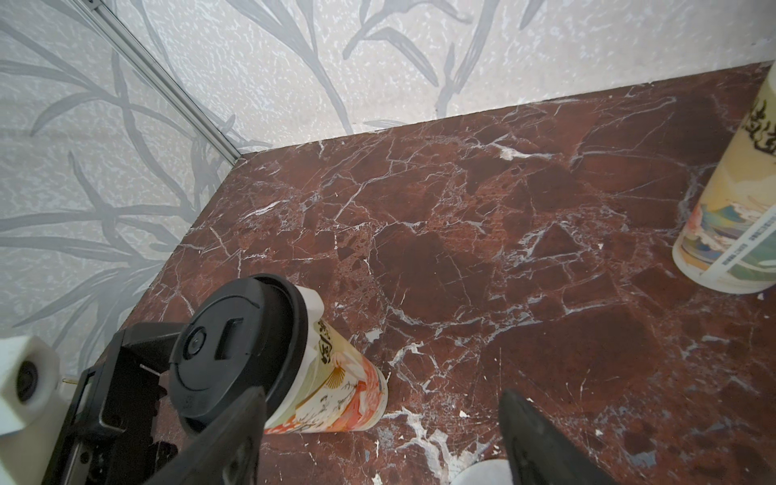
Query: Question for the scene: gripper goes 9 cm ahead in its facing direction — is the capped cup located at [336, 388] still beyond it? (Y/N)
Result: N
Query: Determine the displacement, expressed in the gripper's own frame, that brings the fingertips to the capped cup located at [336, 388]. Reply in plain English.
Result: Shift 3.0 cm left, 7.3 cm down and 5.9 cm forward.
